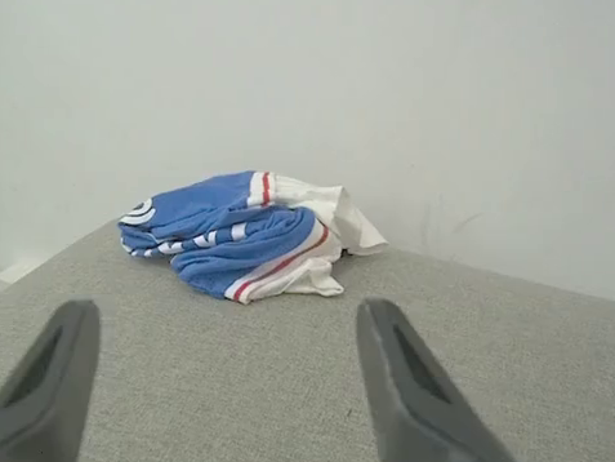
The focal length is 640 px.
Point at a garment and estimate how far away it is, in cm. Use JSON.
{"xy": [250, 227], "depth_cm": 43.1}
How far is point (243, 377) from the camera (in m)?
0.35
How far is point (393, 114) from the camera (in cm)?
60.3
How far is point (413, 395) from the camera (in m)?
0.09
